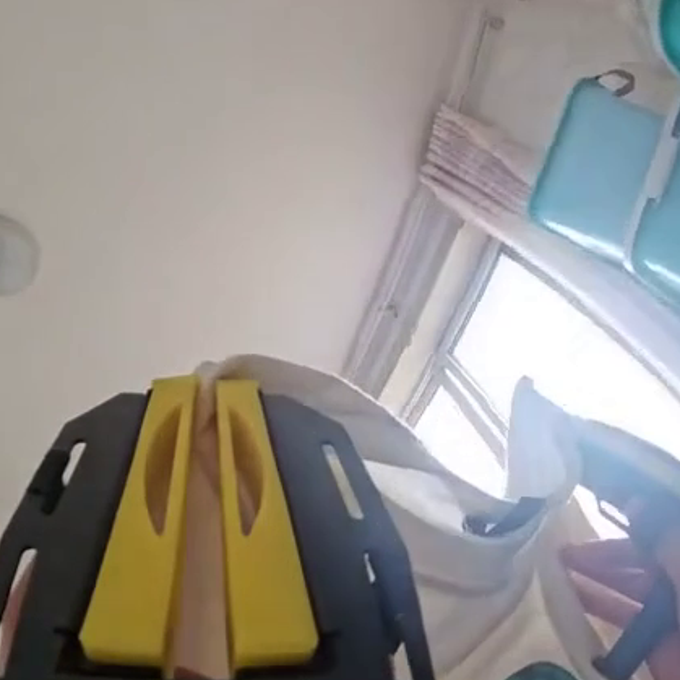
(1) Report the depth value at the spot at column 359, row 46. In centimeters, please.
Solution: 206.9 cm
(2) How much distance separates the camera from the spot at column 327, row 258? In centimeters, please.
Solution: 272.6 cm
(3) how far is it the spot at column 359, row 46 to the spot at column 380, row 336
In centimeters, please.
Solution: 189.1 cm
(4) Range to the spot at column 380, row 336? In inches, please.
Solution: 129.7 in
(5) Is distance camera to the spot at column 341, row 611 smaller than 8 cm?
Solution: Yes
